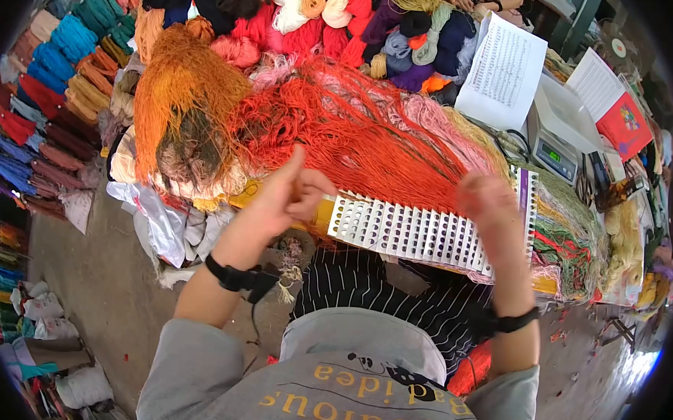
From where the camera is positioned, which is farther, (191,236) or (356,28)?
(191,236)

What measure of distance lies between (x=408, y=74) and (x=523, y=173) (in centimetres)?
33.4

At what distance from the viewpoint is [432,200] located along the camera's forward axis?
1.370 feet

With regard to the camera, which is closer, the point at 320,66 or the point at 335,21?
the point at 335,21

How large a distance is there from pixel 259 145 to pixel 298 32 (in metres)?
0.27

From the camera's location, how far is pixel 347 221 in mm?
433

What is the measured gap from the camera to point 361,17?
0.36 metres

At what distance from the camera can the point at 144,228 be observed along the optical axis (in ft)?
2.88

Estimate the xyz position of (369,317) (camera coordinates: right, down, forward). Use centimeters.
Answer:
(6.2, 19.8, 40.2)

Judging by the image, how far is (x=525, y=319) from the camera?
0.717 ft

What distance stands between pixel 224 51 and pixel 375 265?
63.3cm

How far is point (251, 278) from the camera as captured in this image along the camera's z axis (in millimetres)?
322

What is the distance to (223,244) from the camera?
28.6 cm

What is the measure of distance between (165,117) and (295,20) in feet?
1.07

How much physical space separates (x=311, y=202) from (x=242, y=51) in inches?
16.13

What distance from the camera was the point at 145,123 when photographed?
1.187 feet

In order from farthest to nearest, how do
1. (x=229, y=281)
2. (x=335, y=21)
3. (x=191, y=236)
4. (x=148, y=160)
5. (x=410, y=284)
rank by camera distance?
(x=410, y=284) > (x=191, y=236) > (x=148, y=160) > (x=335, y=21) > (x=229, y=281)

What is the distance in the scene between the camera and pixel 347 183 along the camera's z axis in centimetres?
45.0

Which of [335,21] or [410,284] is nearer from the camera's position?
[335,21]

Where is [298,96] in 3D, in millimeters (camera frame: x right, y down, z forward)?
(-76, -233, 440)

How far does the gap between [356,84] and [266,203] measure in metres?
0.34

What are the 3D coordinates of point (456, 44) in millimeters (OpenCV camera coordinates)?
(263, -352, 364)

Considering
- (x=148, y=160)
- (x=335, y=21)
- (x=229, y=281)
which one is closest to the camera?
(x=229, y=281)
